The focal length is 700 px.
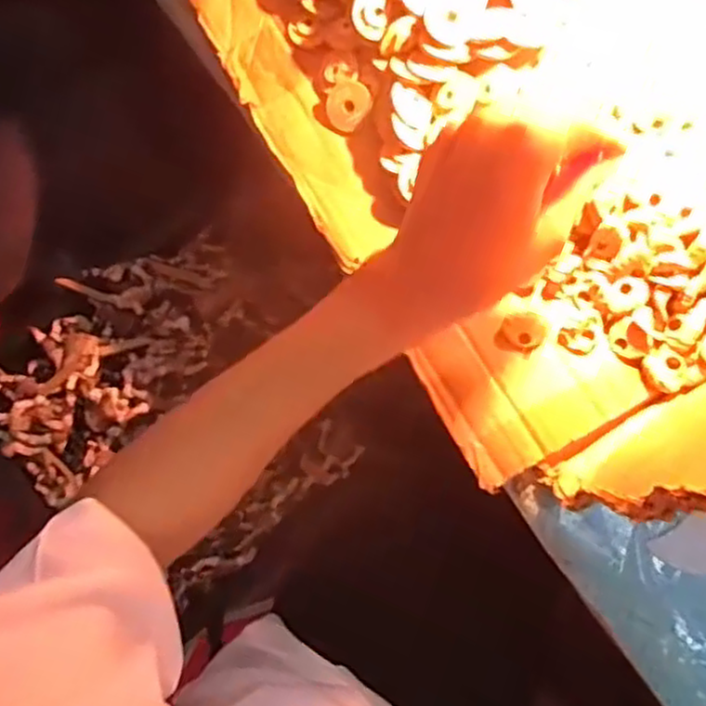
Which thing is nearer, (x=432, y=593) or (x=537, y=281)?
(x=537, y=281)

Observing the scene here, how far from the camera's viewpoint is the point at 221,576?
1.951 ft

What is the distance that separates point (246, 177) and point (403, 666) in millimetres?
446

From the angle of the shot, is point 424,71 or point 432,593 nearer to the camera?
point 424,71

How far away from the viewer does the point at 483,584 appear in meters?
0.579

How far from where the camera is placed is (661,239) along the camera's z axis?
376 mm

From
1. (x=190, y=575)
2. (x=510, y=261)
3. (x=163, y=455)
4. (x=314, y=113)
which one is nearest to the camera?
(x=510, y=261)

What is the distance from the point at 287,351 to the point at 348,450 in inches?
11.13

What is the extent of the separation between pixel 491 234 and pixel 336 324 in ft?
0.268

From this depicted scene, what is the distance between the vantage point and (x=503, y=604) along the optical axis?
0.574m

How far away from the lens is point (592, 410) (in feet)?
1.242

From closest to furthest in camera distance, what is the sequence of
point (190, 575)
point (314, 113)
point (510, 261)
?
point (510, 261) < point (314, 113) < point (190, 575)

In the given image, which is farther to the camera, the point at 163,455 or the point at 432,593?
the point at 432,593

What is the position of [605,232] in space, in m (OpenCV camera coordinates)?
(0.134, -0.064, 0.372)

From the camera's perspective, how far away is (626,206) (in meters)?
0.380

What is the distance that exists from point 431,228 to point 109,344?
0.414 meters

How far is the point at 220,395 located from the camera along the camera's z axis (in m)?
0.334

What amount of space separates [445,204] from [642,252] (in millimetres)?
146

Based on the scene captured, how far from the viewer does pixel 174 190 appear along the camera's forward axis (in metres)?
0.662

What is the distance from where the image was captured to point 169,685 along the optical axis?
329 mm

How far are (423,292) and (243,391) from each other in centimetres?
10.1

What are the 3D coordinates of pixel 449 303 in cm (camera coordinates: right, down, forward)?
(4.0, -2.0, 28.8)

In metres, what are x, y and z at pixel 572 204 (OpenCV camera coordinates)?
(0.094, -0.064, 0.300)
